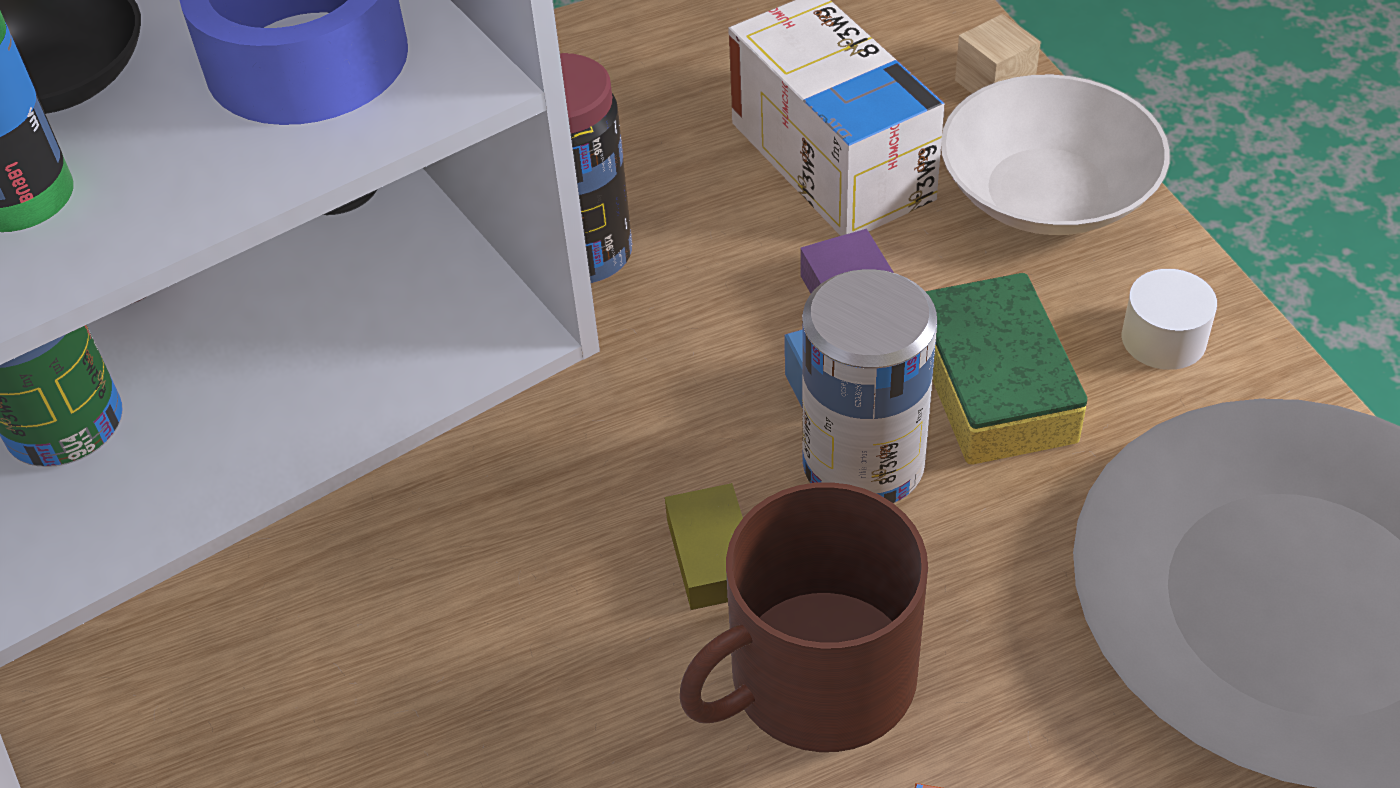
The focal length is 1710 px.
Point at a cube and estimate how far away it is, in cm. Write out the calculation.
Position in the image: (995, 54)
Edges: (957, 62), (1036, 39)
Apparent size = sqrt((1036 - 957)^2 + (62 - 39)^2) = 82 px
True size ≈ 5.2 cm
Distance = focal length * true size / apparent size = 1710 * 5.2 / 82 = 108.4 cm
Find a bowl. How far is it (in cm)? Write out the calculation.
Position in the image: (1054, 153)
Edges: (942, 155), (1169, 155)
Apparent size = 1169 - 942 = 227 px
True size ≈ 13.6 cm
Distance = focal length * true size / apparent size = 1710 * 13.6 / 227 = 102.4 cm
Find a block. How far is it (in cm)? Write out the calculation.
Position in the image: (703, 540)
Edges: (698, 490), (722, 603)
Apparent size = sqrt((722 - 698)^2 + (603 - 490)^2) = 116 px
True size ≈ 6.3 cm
Distance = focal length * true size / apparent size = 1710 * 6.3 / 116 = 92.9 cm
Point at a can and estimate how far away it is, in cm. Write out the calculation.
Position in the image: (867, 381)
Edges: (803, 379), (930, 390)
Apparent size = sqrt((930 - 803)^2 + (390 - 379)^2) = 127 px
True size ≈ 6.3 cm
Distance = focal length * true size / apparent size = 1710 * 6.3 / 127 = 84.8 cm
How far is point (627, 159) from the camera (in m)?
1.103
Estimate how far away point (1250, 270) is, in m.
2.252
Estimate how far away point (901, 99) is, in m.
1.009
